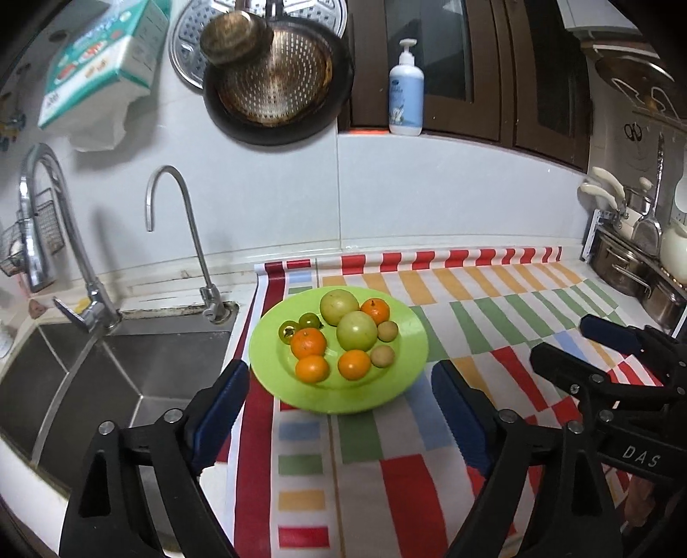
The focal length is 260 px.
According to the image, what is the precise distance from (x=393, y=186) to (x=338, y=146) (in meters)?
0.12

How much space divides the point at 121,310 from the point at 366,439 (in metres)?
0.54

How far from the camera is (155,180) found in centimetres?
20.9

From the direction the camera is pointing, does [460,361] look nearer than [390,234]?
Yes

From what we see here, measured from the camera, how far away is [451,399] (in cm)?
9.0

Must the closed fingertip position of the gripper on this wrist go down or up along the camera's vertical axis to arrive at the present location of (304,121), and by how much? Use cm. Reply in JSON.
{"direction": "up", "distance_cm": 28.2}

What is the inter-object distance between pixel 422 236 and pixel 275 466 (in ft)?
1.48

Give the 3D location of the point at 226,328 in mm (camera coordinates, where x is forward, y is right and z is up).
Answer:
(398, -185, -59)

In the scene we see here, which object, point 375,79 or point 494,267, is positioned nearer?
point 375,79

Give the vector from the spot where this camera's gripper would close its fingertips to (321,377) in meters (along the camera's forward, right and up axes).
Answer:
(0.142, -0.020, -0.057)

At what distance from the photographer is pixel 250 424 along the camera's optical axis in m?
0.24

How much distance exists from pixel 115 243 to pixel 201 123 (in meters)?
0.32

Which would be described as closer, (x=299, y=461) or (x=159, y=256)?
(x=299, y=461)

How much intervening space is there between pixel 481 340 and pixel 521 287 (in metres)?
0.21

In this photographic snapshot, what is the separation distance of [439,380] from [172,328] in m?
0.45

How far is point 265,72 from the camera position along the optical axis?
26.2 cm

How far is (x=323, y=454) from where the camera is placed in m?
0.21

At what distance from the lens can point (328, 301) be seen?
342mm

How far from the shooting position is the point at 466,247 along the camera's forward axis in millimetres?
490

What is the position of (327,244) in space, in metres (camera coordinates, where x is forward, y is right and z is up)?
(0.476, -0.023, 0.086)

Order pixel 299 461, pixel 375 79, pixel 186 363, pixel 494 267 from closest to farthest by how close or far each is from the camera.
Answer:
pixel 299 461
pixel 186 363
pixel 375 79
pixel 494 267

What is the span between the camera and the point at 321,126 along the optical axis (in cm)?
34.7

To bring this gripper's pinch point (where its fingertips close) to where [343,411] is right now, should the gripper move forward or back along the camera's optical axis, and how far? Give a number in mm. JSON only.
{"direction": "forward", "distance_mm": 106}

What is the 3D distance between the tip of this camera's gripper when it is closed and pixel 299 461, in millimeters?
149

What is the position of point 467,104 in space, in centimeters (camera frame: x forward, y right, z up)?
(39.9, 26.6, 39.2)

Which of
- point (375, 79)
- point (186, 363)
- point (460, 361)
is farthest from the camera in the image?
point (375, 79)

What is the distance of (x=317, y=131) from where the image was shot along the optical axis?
0.35 m
